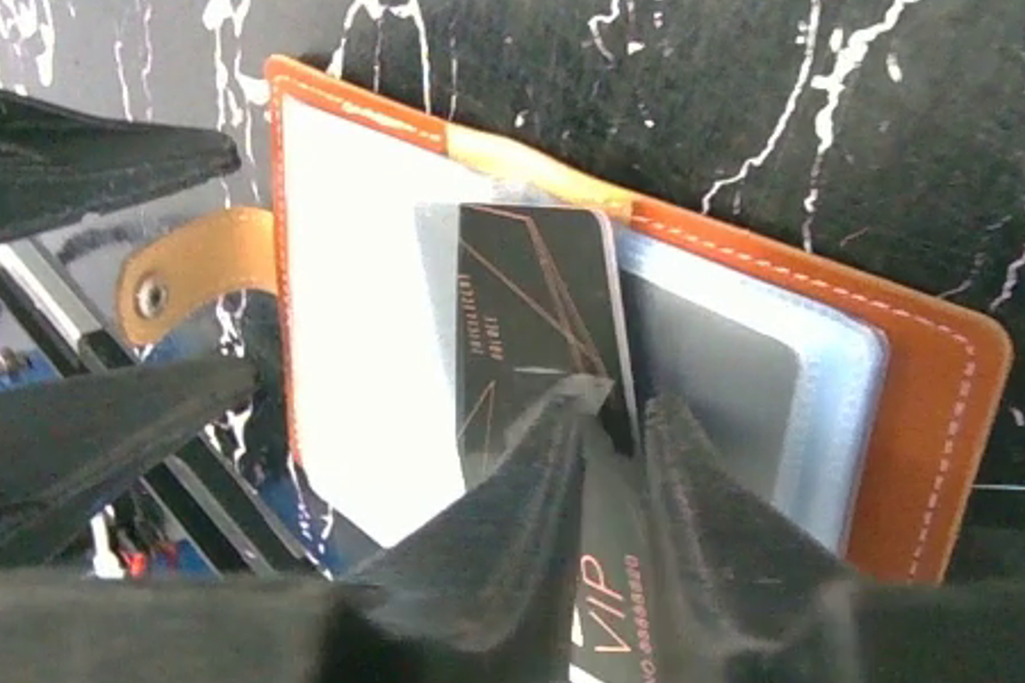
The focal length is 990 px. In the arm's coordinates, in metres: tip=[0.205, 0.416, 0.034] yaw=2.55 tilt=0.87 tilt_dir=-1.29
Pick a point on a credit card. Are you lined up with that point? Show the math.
Credit card: at (534, 326)
Going straight down, the gripper lands at: (638, 401)
Error right in the picture ≈ -0.023 m
Error up in the picture ≈ 0.006 m
Picture right, in the arm's axes = (cos(yaw), sin(yaw)) = (cos(2.55), sin(2.55)) = (-0.830, 0.558)
Picture up, in the arm's axes = (-sin(yaw), cos(yaw)) = (-0.558, -0.830)
Move = error right · picture right + error up · picture up = -0.023 · (-0.830, 0.558) + 0.006 · (-0.558, -0.830) = (0.016, -0.018) m
New position = tip + move = (0.205, 0.416) + (0.016, -0.018) = (0.221, 0.398) m
Length of the move = √(0.016² + (-0.018)²) = 0.024 m
Lined up (within 0.02 m)? 0.024 ≥ 0.02, so no
